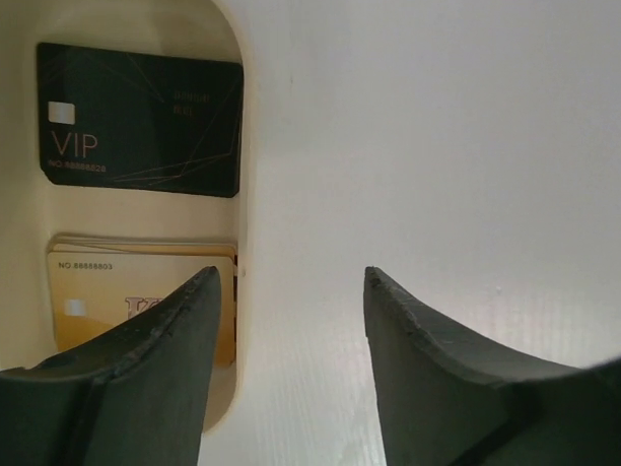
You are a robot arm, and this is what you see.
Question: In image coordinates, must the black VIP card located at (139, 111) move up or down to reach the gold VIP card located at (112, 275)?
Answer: down

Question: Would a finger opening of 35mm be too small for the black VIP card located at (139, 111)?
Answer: yes

